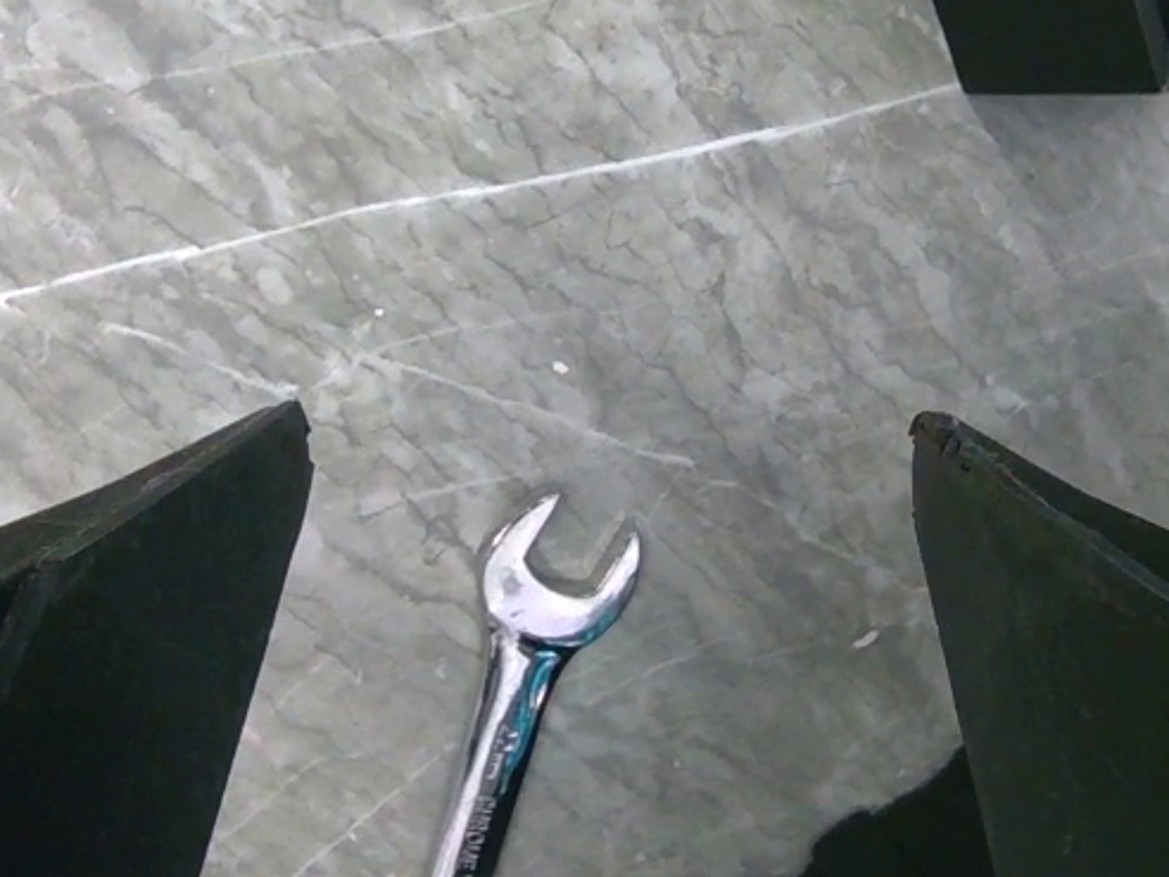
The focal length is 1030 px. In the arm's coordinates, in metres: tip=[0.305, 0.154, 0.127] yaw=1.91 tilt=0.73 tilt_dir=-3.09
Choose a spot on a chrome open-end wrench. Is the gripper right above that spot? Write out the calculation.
Chrome open-end wrench: at (550, 619)
Where the gripper would land: (506, 300)
Error right in the image ≈ 0.010 m
Error up in the image ≈ -0.086 m
Image right, in the arm's axes = (cos(yaw), sin(yaw)) = (cos(1.91), sin(1.91)) = (-0.333, 0.943)
Image up, in the arm's axes = (-sin(yaw), cos(yaw)) = (-0.943, -0.333)
Move = error right × image right + error up × image up = 0.010 × (-0.333, 0.943) + (-0.086) × (-0.943, -0.333) = (0.078, 0.038) m
New position = tip + move = (0.305, 0.154) + (0.078, 0.038) = (0.383, 0.192) m
Length of the move = √(0.078² + 0.038²) = 0.087 m
Lined up (within 0.02 m)? 0.087 ≥ 0.02, so no
